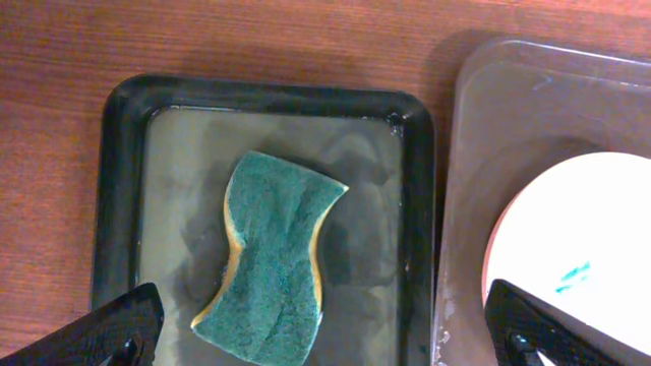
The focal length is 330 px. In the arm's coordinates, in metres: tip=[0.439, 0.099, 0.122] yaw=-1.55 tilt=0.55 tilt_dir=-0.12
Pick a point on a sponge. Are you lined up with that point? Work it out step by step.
Sponge: at (273, 258)
Where the gripper would land: (309, 255)
Error right in the image: about -0.021 m
Error up in the image: about -0.002 m
Image right, in the arm's axes = (cos(yaw), sin(yaw)) = (cos(-1.55), sin(-1.55)) = (0.021, -1.000)
Image up, in the arm's axes = (-sin(yaw), cos(yaw)) = (1.000, 0.021)
Move = error right * image right + error up * image up = -0.021 * (0.021, -1.000) + (-0.002) * (1.000, 0.021) = (-0.002, 0.021) m
New position = tip + move = (0.439, 0.099) + (-0.002, 0.021) = (0.437, 0.120) m
Length of the move = sqrt((-0.002)^2 + 0.021^2) = 0.021 m
Lined up (within 0.02 m)? 0.021 >= 0.02, so no
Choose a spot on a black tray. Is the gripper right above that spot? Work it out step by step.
Black tray: at (120, 204)
Where the gripper would land: (309, 255)
Error right in the image: about -0.112 m
Error up in the image: about 0.029 m
Image right, in the arm's axes = (cos(yaw), sin(yaw)) = (cos(-1.55), sin(-1.55)) = (0.021, -1.000)
Image up, in the arm's axes = (-sin(yaw), cos(yaw)) = (1.000, 0.021)
Move = error right * image right + error up * image up = -0.112 * (0.021, -1.000) + 0.029 * (1.000, 0.021) = (0.027, 0.113) m
New position = tip + move = (0.439, 0.099) + (0.027, 0.113) = (0.466, 0.212) m
Length of the move = sqrt(0.027^2 + 0.113^2) = 0.116 m
Lined up (within 0.02 m)? 0.116 >= 0.02, so no
